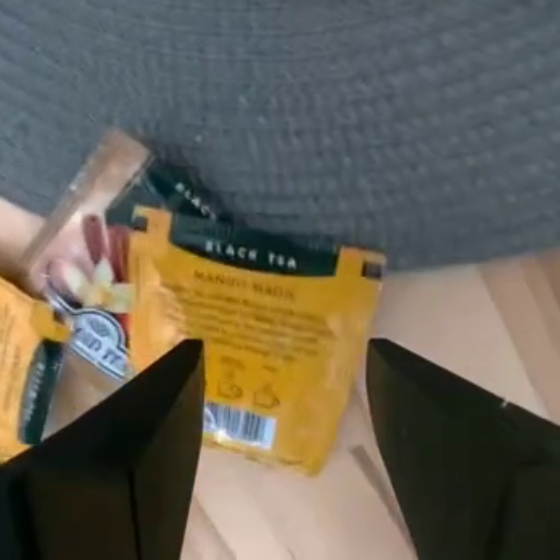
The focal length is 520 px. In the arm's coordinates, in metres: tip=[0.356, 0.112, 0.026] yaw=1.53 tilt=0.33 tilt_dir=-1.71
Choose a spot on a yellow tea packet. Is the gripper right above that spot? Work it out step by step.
Yellow tea packet: pixel (261, 351)
Going straight down, the gripper lands at: (317, 312)
Offset right in the image ≈ -0.014 m
Offset up in the image ≈ -0.013 m
Image right, in the arm's axes = (cos(yaw), sin(yaw)) = (cos(1.53), sin(1.53)) = (0.041, 0.999)
Image up, in the arm's axes = (-sin(yaw), cos(yaw)) = (-0.999, 0.041)
Move = offset right × image right + offset up × image up = -0.014 × (0.041, 0.999) + (-0.013) × (-0.999, 0.041) = (0.012, -0.015) m
Target = tip + move = (0.356, 0.112) + (0.012, -0.015) = (0.368, 0.097) m
Distance to move = √(0.012² + (-0.015)²) = 0.019 m
Lined up (within 0.02 m)? 0.019 < 0.02, so yes
